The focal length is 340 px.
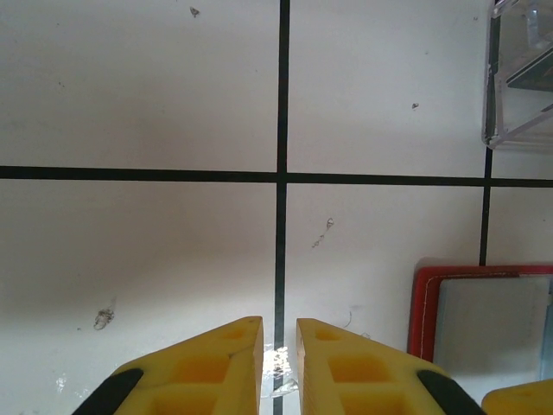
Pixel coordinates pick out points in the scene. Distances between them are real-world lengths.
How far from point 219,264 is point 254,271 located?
0.045 feet

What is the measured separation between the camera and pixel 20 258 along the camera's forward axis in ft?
0.353

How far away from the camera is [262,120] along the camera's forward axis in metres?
0.126

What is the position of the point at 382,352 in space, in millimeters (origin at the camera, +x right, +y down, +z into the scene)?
(22, 29, 70)

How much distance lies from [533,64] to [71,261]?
7.54 inches

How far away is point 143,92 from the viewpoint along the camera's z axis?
0.374 feet

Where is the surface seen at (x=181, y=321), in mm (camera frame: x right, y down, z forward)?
(-34, 40, 123)

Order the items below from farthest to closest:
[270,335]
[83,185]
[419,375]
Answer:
1. [270,335]
2. [83,185]
3. [419,375]

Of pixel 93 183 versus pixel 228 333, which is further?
pixel 93 183

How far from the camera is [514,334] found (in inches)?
6.29

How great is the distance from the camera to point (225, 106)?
0.400 feet

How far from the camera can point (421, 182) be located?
0.482 feet

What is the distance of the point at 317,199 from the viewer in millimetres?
134

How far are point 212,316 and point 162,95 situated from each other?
8.0cm

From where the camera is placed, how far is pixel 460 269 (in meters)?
0.154

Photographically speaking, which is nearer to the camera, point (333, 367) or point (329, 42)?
point (333, 367)

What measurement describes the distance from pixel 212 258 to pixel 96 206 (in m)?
0.043

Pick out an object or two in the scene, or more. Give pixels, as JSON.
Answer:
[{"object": "clear plastic tray", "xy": [516, 87]}]
